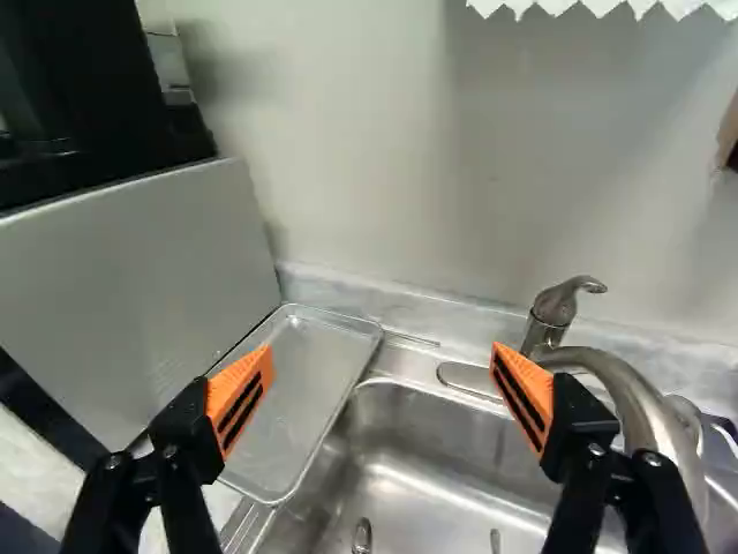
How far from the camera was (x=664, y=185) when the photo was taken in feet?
1.07

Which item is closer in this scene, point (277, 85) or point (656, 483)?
point (656, 483)

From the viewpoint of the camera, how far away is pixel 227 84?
0.45m

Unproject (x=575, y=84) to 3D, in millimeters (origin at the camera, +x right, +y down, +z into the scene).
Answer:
(226, -236, 307)

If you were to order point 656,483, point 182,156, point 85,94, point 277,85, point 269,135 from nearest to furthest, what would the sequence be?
point 656,483 → point 85,94 → point 182,156 → point 277,85 → point 269,135

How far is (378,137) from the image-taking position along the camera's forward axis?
414 mm

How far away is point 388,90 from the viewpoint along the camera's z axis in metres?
0.38

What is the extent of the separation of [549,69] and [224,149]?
530 mm

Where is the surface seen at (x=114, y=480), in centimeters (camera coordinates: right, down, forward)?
(-9.3, 6.7, 9.3)

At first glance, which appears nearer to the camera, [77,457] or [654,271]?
[77,457]

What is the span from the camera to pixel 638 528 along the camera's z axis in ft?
0.30

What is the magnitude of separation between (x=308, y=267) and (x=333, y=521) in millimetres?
463

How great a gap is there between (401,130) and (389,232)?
162 millimetres

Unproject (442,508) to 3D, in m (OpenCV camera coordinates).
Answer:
(0.110, 0.384, 0.479)

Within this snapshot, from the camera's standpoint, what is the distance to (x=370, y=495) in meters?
0.49

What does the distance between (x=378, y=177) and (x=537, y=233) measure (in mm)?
261

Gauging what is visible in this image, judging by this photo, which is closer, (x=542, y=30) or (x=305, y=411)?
(x=542, y=30)

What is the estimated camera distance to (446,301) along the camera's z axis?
19.89 inches

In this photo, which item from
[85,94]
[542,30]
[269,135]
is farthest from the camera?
[269,135]

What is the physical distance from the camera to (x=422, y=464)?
20.09 inches

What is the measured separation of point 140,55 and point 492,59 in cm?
40.9

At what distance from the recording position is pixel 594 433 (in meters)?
0.10

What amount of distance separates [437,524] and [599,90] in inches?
26.23
